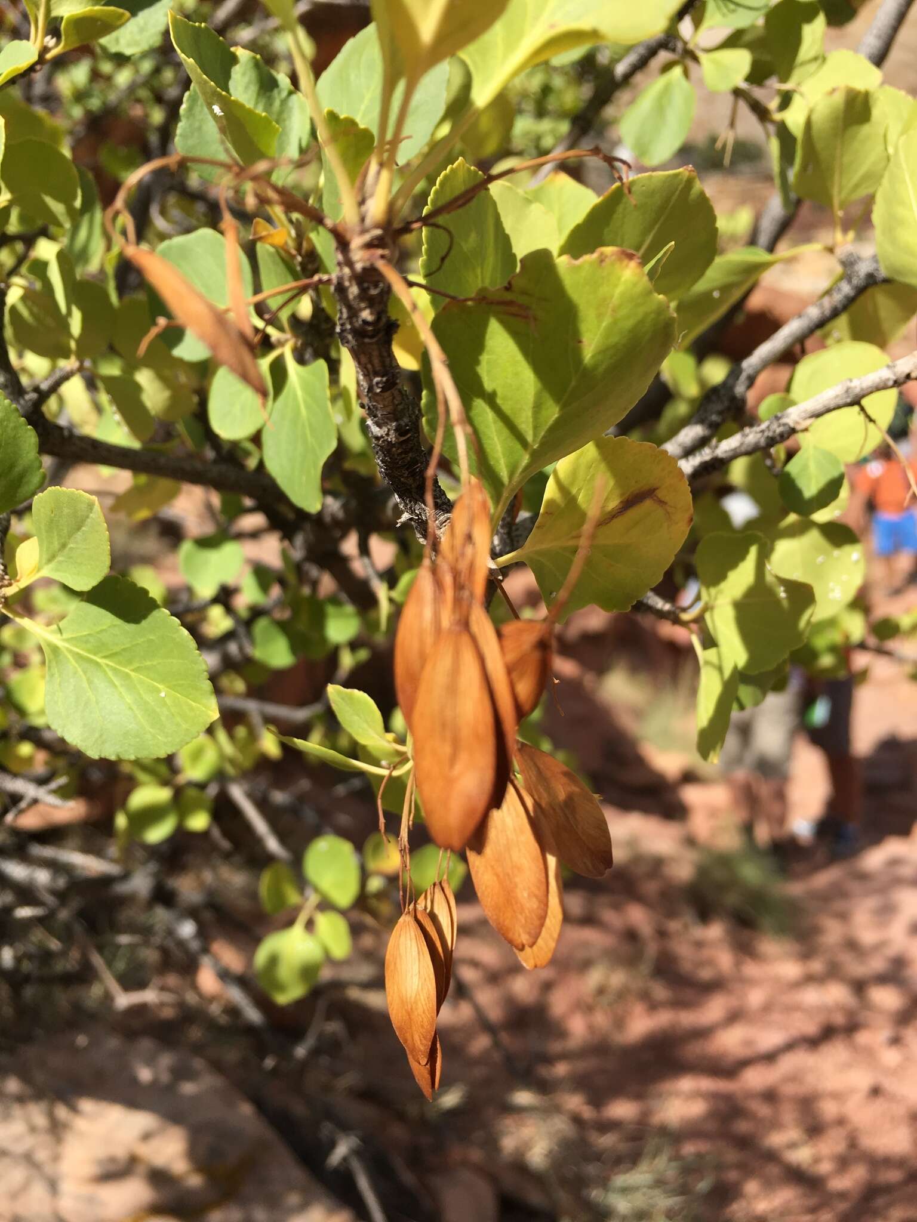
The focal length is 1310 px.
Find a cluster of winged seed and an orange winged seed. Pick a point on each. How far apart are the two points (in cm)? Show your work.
Cluster of winged seed: at (478, 778), depth ≈ 11.4 cm
Orange winged seed: at (454, 738), depth ≈ 11.4 cm
Offset across the image ≈ 0.4 cm
Depth offset = 11.4 − 11.4 = 0.0 cm
Distance = √(offset across the image² + depth offset²) = √(0.4² + 0.0²) = 0.4 cm
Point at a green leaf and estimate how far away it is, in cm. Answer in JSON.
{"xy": [551, 361], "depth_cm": 13.8}
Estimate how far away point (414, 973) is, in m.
0.14
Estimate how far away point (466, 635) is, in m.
0.11
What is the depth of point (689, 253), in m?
0.17
